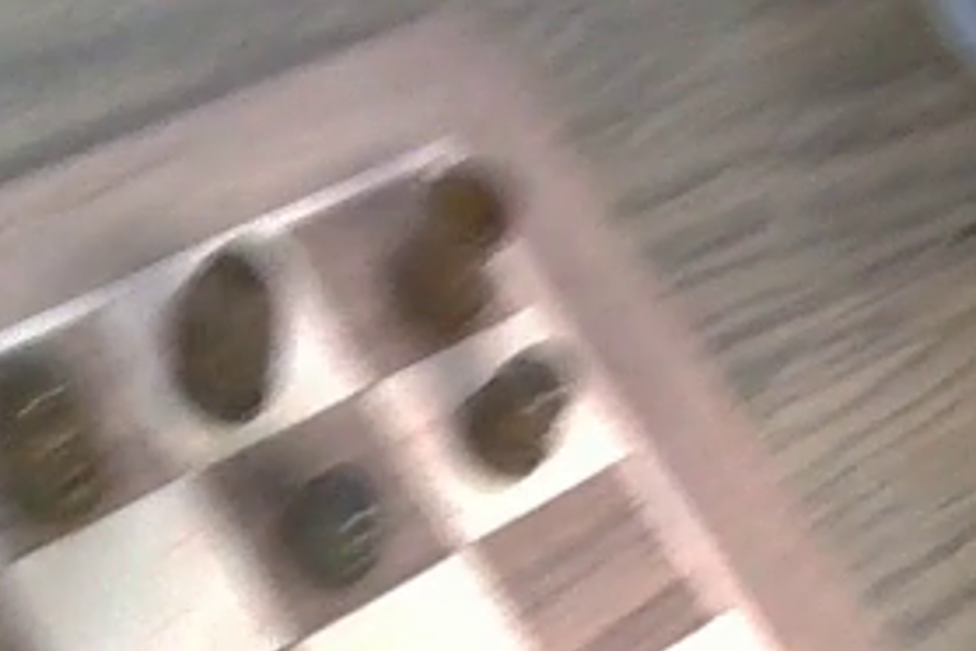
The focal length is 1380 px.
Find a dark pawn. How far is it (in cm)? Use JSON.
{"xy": [222, 313], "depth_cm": 17.7}
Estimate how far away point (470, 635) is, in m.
0.208
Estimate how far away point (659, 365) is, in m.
0.229
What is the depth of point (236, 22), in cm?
25.7
